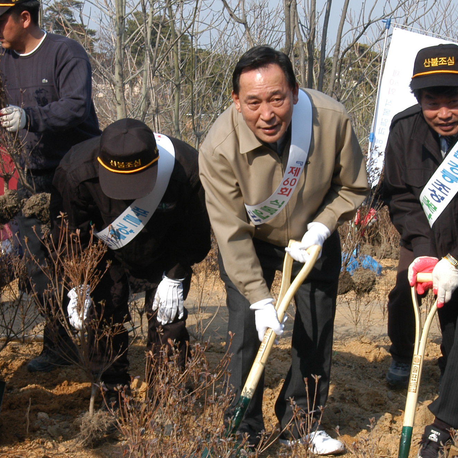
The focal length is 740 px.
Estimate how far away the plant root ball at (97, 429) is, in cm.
363.3
